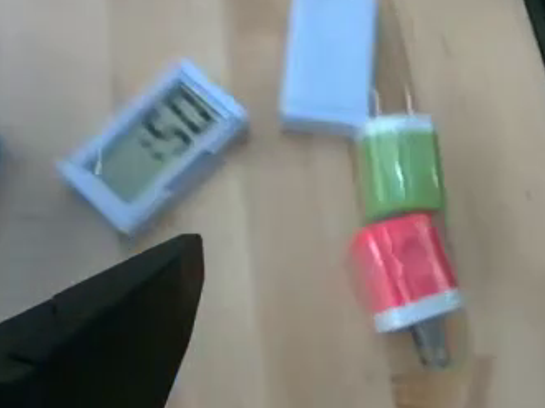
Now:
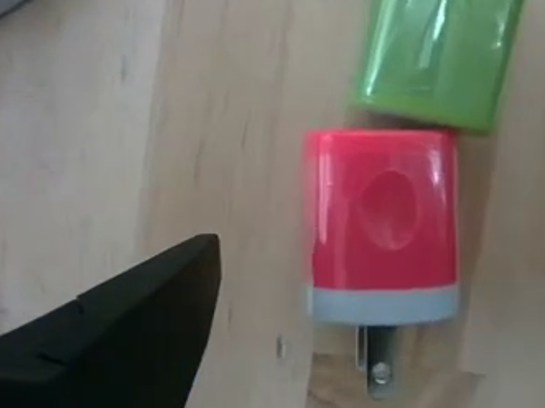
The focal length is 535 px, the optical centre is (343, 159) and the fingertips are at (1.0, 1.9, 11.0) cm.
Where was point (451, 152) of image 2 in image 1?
[431, 222]
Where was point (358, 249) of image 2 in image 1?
[405, 280]
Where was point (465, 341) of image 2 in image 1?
[474, 337]
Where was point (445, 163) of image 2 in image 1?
[431, 227]
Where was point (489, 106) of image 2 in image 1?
[440, 194]
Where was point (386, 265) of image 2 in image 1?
[422, 284]
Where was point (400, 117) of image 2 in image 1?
[400, 211]
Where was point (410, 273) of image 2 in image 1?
[435, 284]
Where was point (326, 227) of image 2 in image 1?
[385, 273]
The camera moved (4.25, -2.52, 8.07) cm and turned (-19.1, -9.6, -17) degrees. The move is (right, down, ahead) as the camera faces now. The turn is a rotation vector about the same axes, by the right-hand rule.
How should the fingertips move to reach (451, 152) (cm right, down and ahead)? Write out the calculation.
In image 1: (431, 222)
Lens distortion: small
With the camera's turn undone = (431, 222) rotated by (19.1, 9.6, 17) degrees = (531, 81)
Parallax in x = 531 - 451 = 80 px
Pixels from centre = 531 - 343 = 188 px
Depth = (focal length * move right - pixels from centre * move ahead) / parallax = (535 * 4.25 - 188 * 8.07) / 80 = (2273.75 - 1517.16) / 80 = 756.59 / 80 = 9.5 cm
Right of the camera = (x - centre x) * depth / focal length = (451 - 343) * 9.5 / 535 = 1.9 cm
Down from the camera = (y - centre y) * depth / focal length = (152 - 159) * 9.5 / 535 = -0.1 cm
Offset = (right, down, depth) - fingertips = (1.9, -0.1, 9.5) - (1.0, 1.9, 11.0) = (0.9, -2.0, -1.5) cm
Between the fingers? no
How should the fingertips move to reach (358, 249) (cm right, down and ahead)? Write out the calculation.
In image 1: (405, 280)
Lens distortion: small
With the camera's turn undone = (405, 280) rotated by (19.1, 9.6, 17) degrees = (483, 129)
Parallax in x = 483 - 358 = 125 px
Pixels from centre = 483 - 343 = 140 px
Depth = (focal length * move right - pixels from centre * move ahead) / parallax = (535 * 4.25 - 140 * 8.07) / 125 = (2273.75 - 1129.8) / 125 = 1143.95 / 125 = 9.2 cm
Right of the camera = (x - centre x) * depth / focal length = (358 - 343) * 9.2 / 535 = 0.3 cm
Down from the camera = (y - centre y) * depth / focal length = (249 - 159) * 9.2 / 535 = 1.5 cm
Offset = (right, down, depth) - fingertips = (0.3, 1.5, 9.2) - (1.0, 1.9, 11.0) = (-0.7, -0.4, -1.8) cm
Between the fingers? yes
